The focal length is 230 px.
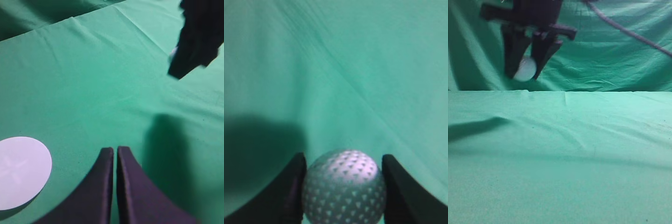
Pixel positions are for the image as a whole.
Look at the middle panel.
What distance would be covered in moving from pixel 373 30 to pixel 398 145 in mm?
110

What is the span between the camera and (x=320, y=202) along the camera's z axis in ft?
0.306

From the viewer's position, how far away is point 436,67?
0.209 m

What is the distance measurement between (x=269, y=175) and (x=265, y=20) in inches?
5.81

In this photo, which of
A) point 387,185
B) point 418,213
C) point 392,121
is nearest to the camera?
point 418,213

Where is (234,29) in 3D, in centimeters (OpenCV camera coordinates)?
(-9.8, -8.0, 22.4)

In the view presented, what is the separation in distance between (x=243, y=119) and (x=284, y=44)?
0.080 meters

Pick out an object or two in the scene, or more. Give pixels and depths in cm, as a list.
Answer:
- ball [344, 186]: 9.5 cm

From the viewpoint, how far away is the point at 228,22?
0.225 metres

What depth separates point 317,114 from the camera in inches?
8.48

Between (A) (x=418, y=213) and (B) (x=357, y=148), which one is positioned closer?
(A) (x=418, y=213)

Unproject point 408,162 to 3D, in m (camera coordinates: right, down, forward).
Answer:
(0.066, 0.046, 0.208)

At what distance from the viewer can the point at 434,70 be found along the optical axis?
209 millimetres

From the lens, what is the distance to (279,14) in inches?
8.72

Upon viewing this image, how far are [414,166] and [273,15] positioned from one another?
194 millimetres

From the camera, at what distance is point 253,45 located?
0.222 meters

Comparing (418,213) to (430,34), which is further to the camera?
(430,34)

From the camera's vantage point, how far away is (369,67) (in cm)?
21.3
